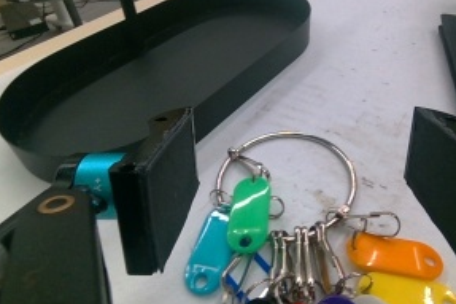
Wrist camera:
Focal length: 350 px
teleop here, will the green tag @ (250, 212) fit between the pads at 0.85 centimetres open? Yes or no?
No
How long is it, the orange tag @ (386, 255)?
I'd guess 4.8 centimetres.
